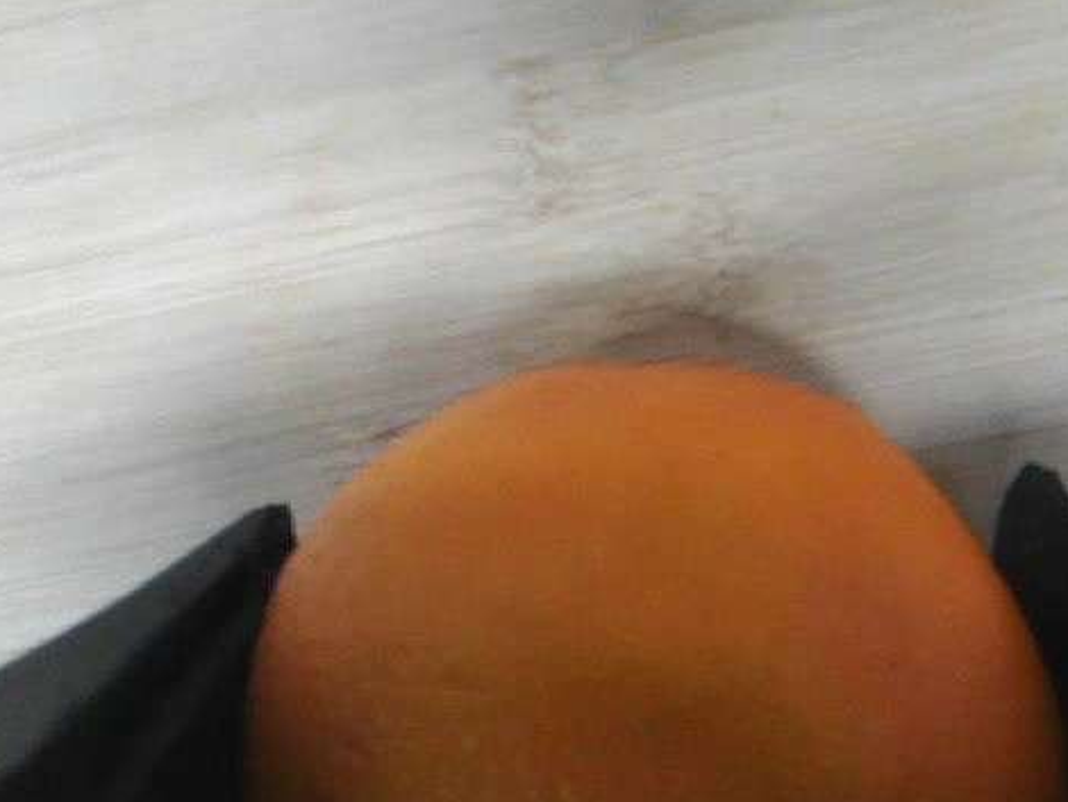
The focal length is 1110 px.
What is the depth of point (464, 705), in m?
0.081
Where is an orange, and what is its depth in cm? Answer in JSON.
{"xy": [651, 630], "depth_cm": 8.2}
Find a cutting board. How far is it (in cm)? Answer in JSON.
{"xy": [328, 148], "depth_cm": 13.2}
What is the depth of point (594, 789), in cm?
7.8
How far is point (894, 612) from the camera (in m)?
0.087
